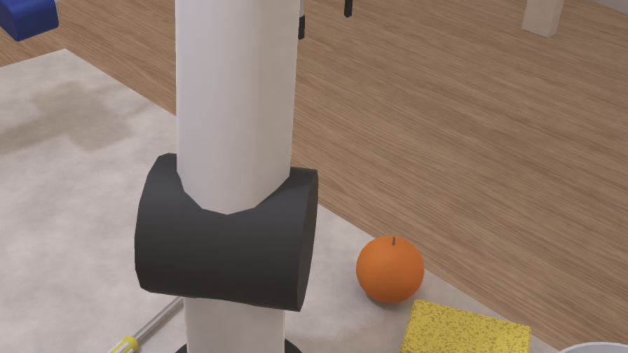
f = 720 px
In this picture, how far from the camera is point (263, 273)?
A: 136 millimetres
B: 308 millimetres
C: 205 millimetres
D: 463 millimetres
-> D
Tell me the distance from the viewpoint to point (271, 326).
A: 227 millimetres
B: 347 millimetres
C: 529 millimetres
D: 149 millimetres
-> C
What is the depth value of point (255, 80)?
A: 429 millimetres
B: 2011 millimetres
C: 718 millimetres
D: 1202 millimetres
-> A
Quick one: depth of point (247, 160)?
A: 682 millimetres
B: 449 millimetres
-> B
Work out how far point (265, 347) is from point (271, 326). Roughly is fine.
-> 18 millimetres
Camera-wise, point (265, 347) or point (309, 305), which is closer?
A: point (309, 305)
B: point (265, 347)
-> B
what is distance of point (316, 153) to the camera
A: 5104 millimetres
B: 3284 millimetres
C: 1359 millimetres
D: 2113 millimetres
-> D
